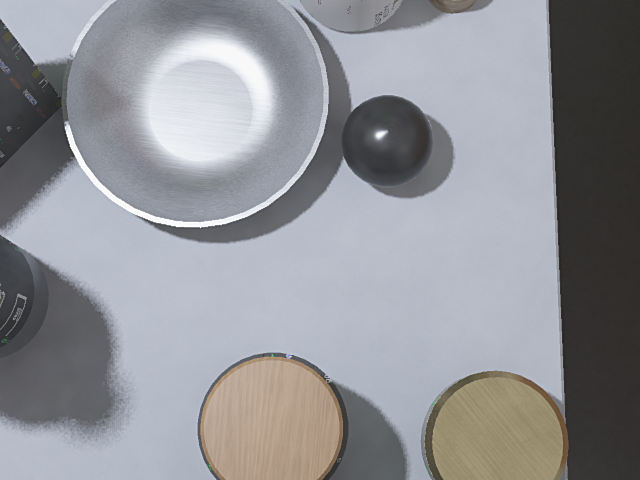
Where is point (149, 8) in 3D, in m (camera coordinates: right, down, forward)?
(-0.107, -0.146, 0.763)

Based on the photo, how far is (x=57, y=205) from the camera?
76.7 cm

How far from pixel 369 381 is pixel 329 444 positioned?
0.11 metres

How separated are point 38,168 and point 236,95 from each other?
13.4cm

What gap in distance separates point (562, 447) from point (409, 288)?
13.5cm

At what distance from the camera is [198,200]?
75.3 cm

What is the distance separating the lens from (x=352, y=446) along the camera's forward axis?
74.5 centimetres

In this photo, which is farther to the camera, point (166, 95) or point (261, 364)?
point (166, 95)

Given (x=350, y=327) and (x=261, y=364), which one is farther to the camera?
(x=350, y=327)

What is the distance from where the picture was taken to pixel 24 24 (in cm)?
78.5

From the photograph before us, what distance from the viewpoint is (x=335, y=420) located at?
25.51 inches

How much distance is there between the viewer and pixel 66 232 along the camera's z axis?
30.08 inches

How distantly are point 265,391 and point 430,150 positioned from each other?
18.6 cm

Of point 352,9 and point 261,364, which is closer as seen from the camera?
point 261,364

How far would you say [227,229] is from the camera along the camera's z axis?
765 millimetres

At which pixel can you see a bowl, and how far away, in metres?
(195, 106), 0.773 metres

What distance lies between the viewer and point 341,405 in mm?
667

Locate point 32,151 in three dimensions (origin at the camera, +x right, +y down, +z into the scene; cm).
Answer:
(-18.3, -5.6, 77.2)
